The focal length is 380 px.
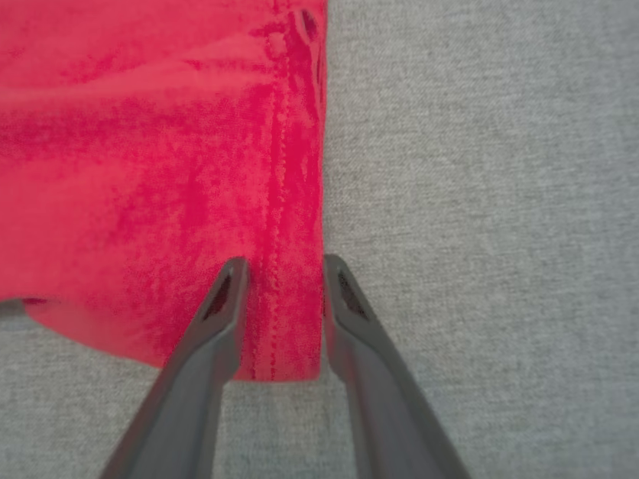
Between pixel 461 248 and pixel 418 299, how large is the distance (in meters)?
0.020

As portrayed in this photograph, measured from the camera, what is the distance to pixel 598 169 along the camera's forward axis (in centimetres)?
12.4

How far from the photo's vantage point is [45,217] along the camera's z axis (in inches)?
4.29

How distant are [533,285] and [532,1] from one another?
96mm

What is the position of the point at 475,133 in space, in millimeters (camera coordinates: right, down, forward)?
(48, -33, 124)

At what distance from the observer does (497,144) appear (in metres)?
0.124

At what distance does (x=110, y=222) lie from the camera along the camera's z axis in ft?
0.358

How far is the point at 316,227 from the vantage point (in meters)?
0.112

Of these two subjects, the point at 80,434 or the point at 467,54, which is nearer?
the point at 80,434

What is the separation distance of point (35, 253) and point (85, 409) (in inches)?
2.01

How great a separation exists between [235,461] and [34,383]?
6.8cm

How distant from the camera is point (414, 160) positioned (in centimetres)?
12.2

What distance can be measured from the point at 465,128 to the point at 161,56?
10.0 centimetres

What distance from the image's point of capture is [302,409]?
0.111 m

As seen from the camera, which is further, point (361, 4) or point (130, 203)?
point (361, 4)

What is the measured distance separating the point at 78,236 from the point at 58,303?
2.1 cm

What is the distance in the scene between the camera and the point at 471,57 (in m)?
0.129

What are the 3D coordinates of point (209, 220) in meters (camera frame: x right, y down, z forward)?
(-0.033, -0.006, 0.111)

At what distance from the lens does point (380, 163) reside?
0.397 ft

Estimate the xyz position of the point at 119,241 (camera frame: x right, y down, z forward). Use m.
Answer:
(-0.061, 0.001, 0.109)
